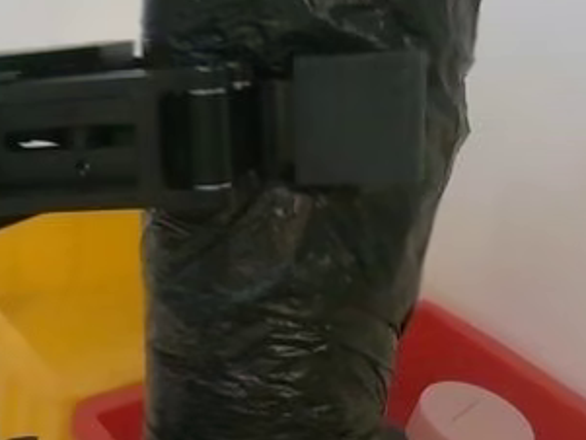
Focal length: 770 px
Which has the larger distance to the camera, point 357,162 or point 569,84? point 569,84
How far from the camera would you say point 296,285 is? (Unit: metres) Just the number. 0.121
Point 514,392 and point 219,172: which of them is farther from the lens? point 514,392
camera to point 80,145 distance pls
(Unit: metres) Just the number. 0.105
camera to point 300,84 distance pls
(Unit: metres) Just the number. 0.107
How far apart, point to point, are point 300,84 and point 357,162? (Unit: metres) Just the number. 0.013
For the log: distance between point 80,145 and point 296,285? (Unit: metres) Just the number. 0.040
